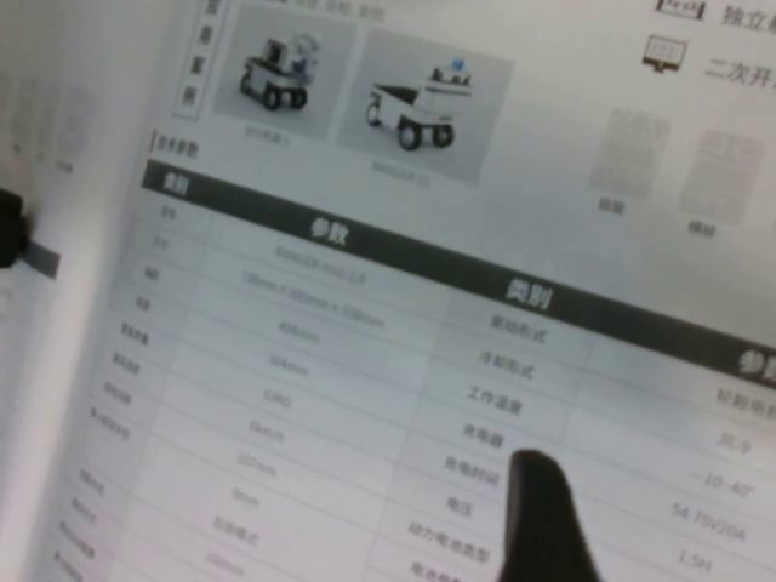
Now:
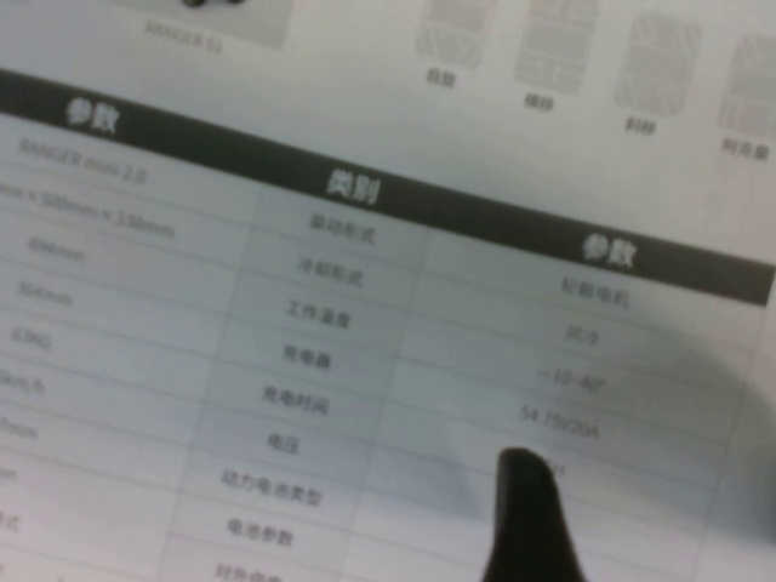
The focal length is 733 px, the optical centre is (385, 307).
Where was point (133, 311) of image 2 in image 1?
[350, 384]
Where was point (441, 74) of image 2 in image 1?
[612, 203]
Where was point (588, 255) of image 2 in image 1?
[744, 369]
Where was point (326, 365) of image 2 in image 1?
[499, 444]
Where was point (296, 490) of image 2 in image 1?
[468, 547]
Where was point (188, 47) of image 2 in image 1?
[404, 179]
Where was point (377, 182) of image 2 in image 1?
[550, 291]
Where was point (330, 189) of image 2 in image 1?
[509, 295]
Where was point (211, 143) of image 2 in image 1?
[416, 256]
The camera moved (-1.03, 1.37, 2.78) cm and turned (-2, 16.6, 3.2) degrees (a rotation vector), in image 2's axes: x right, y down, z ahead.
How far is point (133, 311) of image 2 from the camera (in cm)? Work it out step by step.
In image 1: (350, 384)
Lens distortion: small
Without the rotation = (350, 384) rotated by (2, -16.6, -3.2) degrees = (132, 370)
Parallax in y = 370 − 311 = 59 px
Pixels from centre = 370 − 307 = 63 px
Depth = (focal length × move down − pixels from centre × move ahead) ÷ parallax = (733 × 1.37 − 63 × 2.78) ÷ 59 = (1004.21 − 175.14) ÷ 59 = 829.07 ÷ 59 = 14.1 cm
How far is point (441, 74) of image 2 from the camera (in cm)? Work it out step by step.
In image 1: (612, 203)
Lens distortion: small
Without the rotation = (612, 203) rotated by (2, -16.6, -3.2) degrees = (387, 176)
Parallax in y = 176 − 74 = 102 px
Pixels from centre = 176 − 307 = -131 px
Depth = (focal length × move down − pixels from centre × move ahead) ÷ parallax = (733 × 1.37 − (-131) × 2.78) ÷ 102 = (1004.21 − (-364.18)) ÷ 102 = 1368.39 ÷ 102 = 13.4 cm
